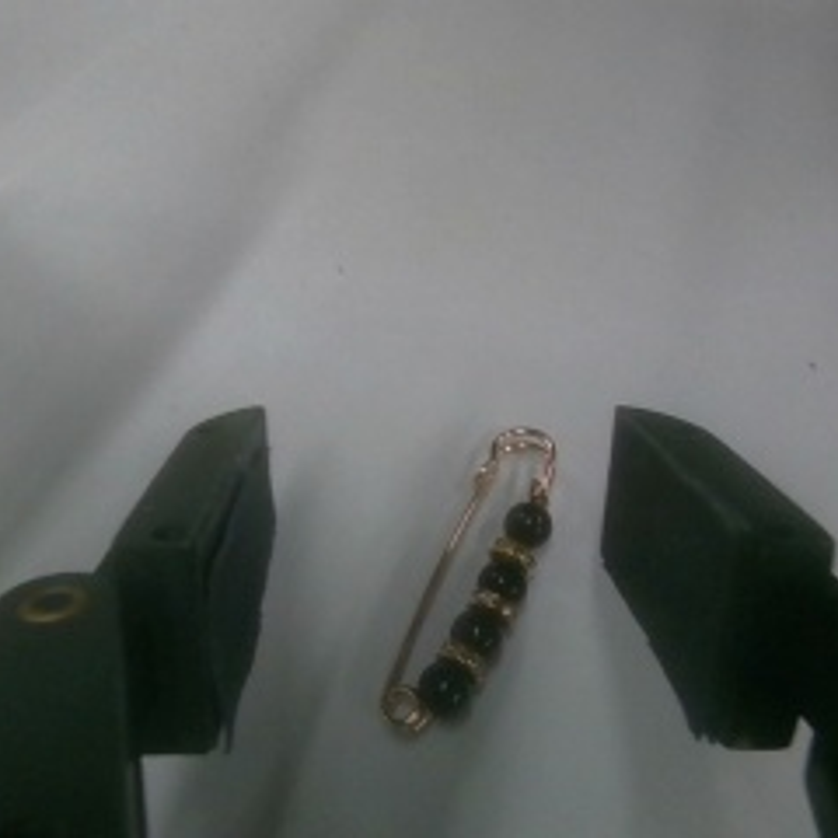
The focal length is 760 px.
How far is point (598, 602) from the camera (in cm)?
12.5
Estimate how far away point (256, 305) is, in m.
0.15
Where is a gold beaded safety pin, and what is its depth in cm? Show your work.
Pixel: (424, 703)
Opposite edges: (438, 566), (518, 602)
Apparent size = sqrt((518 - 438)**2 + (602 - 566)**2) = 88 px
Actual size ~ 1.4 cm
Distance from the camera = focal length * actual size / apparent size = 760 * 1.4 / 88 = 12.1 cm
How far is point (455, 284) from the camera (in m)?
0.16
